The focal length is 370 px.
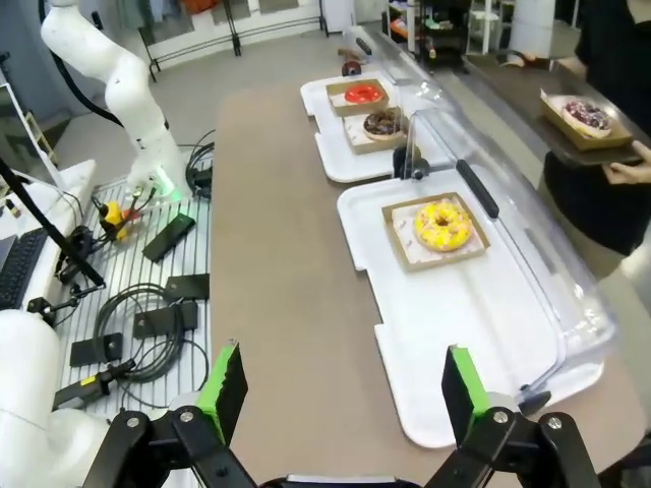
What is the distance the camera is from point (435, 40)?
8.794ft

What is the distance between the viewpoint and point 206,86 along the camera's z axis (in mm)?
3081

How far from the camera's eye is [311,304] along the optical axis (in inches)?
21.75

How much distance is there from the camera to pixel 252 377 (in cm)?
48.7

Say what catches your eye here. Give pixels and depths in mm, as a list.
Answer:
- yellow donut [441,225]: 595 mm

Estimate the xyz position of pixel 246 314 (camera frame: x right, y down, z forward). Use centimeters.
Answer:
(-12.2, 9.6, 55.5)

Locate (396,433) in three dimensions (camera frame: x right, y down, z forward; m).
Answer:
(0.088, 0.227, 0.417)

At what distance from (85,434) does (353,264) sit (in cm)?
46.6

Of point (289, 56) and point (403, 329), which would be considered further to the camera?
point (289, 56)

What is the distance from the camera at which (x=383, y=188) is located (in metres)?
0.657

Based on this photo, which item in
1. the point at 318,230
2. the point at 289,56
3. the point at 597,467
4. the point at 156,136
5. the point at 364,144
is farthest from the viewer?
the point at 289,56

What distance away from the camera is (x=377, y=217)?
0.634 metres

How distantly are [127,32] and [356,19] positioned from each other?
256.0cm

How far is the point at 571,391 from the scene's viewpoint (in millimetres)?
384

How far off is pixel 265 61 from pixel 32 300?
3.253 meters

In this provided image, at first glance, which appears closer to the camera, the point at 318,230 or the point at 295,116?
the point at 318,230

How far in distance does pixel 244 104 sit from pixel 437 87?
1.939 ft

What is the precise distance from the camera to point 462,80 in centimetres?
260.2
